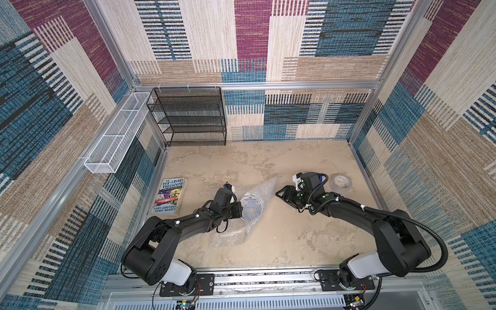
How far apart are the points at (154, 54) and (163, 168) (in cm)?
58.4
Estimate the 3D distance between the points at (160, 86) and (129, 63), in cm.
14.9
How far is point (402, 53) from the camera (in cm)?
83.6
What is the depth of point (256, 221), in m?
0.853
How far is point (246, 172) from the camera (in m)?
1.096
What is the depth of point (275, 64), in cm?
89.9
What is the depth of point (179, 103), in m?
1.041
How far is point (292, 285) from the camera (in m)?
0.751
